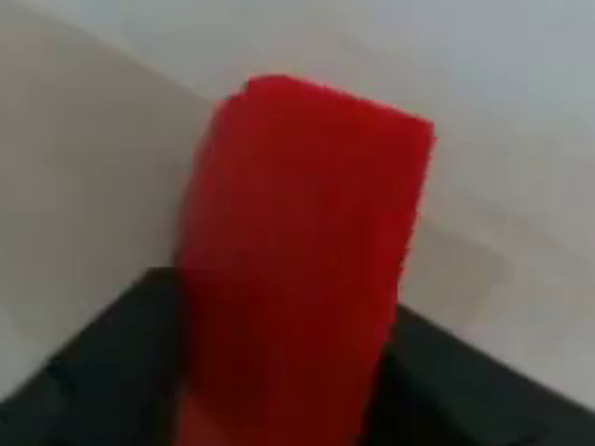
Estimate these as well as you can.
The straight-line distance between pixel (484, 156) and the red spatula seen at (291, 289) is 3.3 cm.
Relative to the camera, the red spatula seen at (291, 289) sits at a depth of 8.3 cm.
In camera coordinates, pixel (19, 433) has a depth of 6.1 cm.
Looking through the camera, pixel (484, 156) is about 9.9 cm away.
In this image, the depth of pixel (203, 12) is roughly 9.0 cm.
